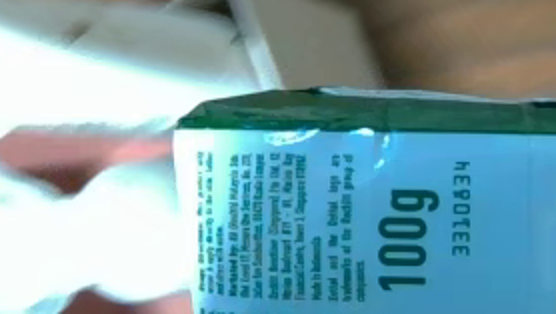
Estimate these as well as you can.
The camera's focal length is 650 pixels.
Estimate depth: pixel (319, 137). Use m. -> The depth is 0.066 metres.
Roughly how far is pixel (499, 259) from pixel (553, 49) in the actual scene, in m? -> Around 0.215 metres.
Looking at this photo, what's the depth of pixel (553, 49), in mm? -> About 251 millimetres from the camera.
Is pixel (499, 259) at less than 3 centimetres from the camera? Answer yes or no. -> No.
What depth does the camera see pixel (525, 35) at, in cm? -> Pixel (525, 35) sits about 25.7 centimetres away.
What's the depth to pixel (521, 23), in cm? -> Estimated at 25.8 centimetres.
